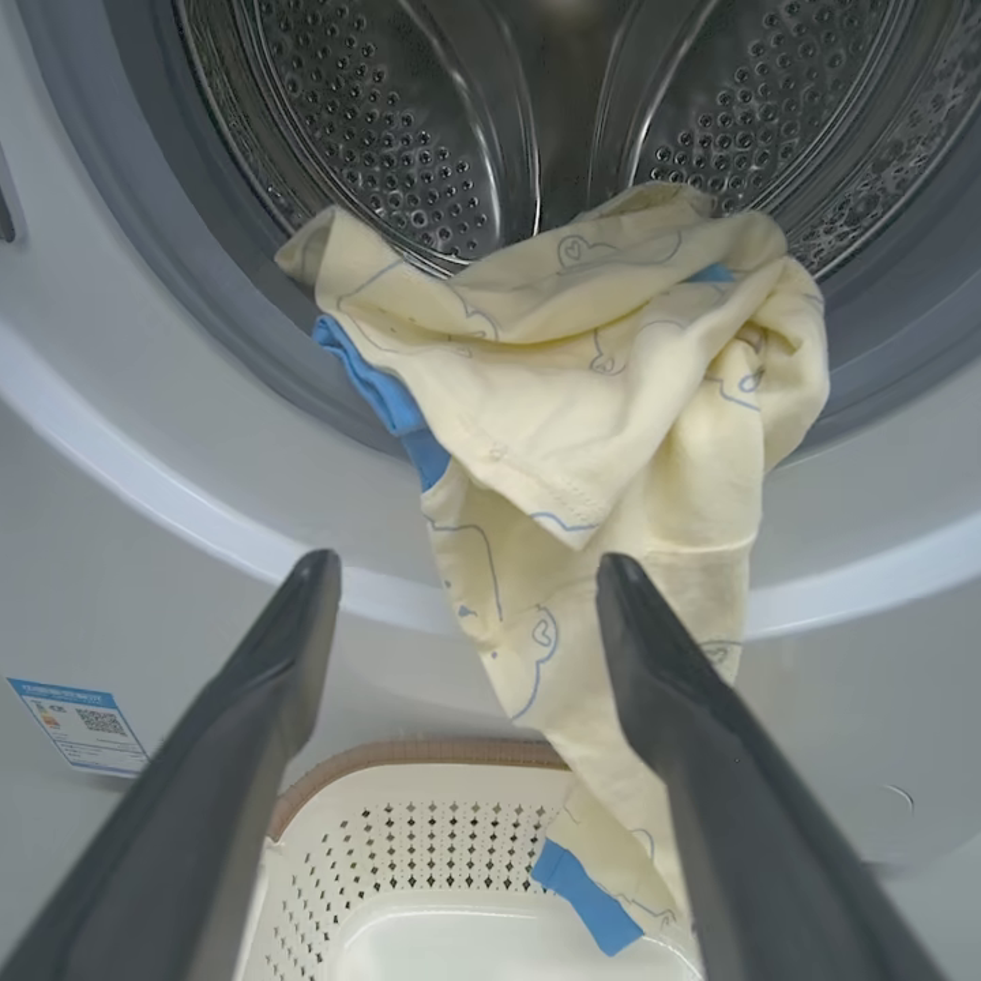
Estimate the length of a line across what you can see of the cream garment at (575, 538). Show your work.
True size: about 13.7 cm
Edges: (449, 598), (805, 431)
Size in the image = sqrt((805 - 449)^2 + (598 - 431)^2) = 393 px
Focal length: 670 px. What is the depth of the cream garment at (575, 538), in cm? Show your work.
Depth = focal length * true size / size in the image = 670 * 13.7 / 393 = 23.4 cm
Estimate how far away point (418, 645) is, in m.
0.298
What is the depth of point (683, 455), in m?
0.224
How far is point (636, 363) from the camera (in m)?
0.223
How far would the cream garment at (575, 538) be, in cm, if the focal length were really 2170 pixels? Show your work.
Depth = focal length * true size / size in the image = 2170 * 13.7 / 393 = 75.6 cm
